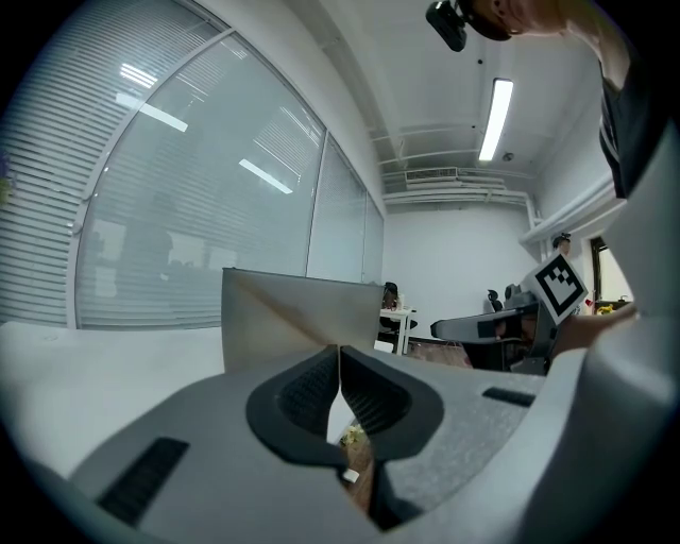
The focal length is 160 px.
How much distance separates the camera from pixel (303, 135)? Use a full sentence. Seen from the camera, pixel (303, 135) lies at a depth of 93.6 centimetres.
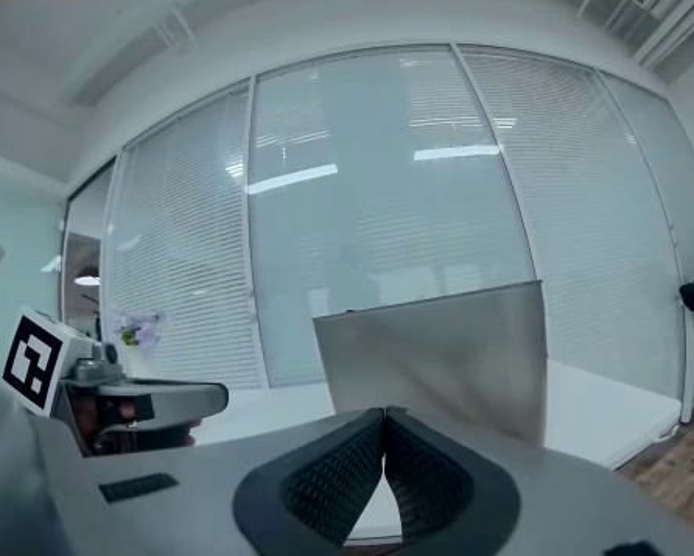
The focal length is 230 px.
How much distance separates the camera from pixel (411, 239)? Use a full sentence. Seen from the camera, pixel (411, 239) lies at a depth of 81.8 centimetres.
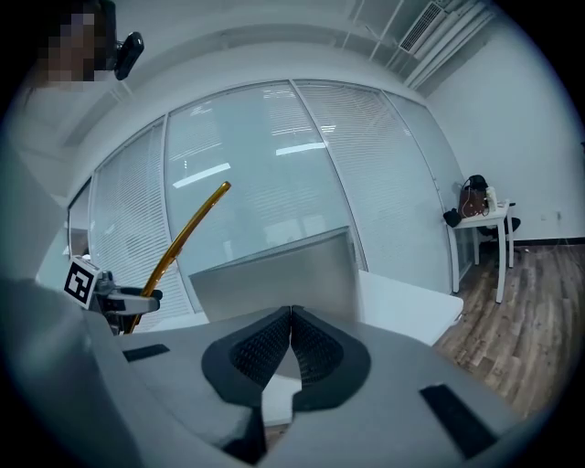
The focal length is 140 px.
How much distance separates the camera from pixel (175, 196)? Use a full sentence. Seen from the camera, pixel (175, 196) lies at a depth of 67.8 centimetres.
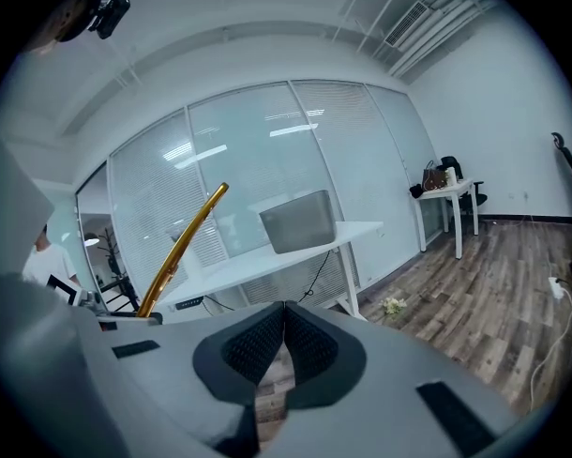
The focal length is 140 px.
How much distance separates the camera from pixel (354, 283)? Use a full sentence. Seen from the camera, pixel (354, 283) lies at a depth of 135.0 centimetres.
